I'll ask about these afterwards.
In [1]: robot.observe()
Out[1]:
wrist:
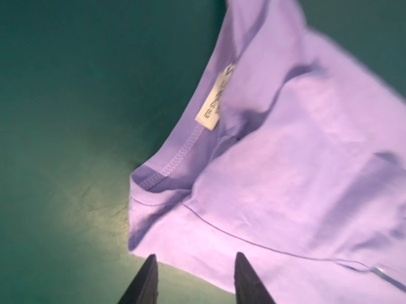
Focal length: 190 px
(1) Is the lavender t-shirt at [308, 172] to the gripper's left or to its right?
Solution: right
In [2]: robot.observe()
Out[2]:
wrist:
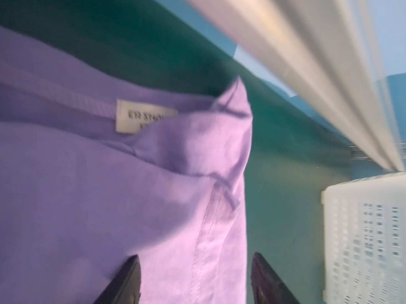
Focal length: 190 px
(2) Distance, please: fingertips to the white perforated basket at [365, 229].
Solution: 29 cm
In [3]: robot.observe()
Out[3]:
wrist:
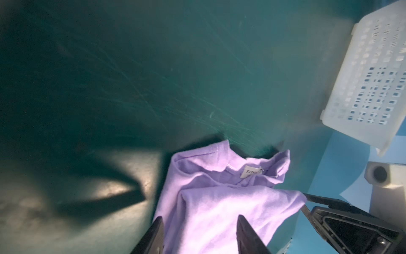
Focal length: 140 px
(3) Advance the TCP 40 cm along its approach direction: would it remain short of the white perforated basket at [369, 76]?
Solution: no
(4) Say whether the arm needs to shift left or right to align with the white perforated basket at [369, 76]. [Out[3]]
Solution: right
